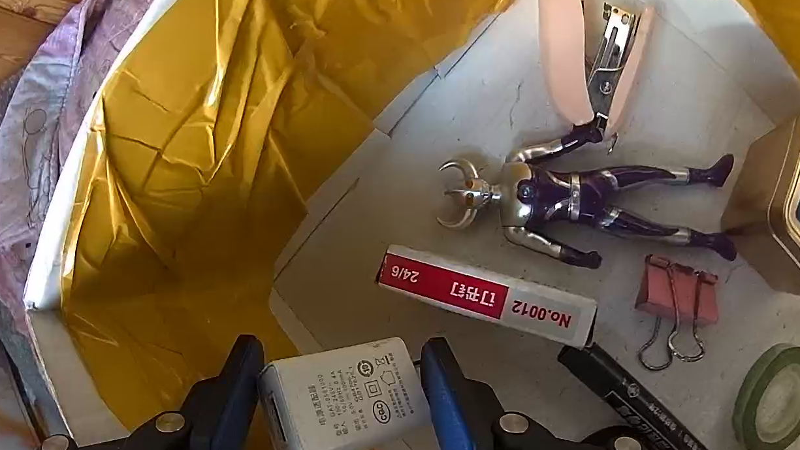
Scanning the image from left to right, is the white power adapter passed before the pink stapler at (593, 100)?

Yes

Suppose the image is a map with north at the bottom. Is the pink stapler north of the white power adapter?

No

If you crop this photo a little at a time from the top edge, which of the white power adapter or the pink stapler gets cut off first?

The pink stapler

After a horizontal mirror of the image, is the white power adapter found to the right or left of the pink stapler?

Right

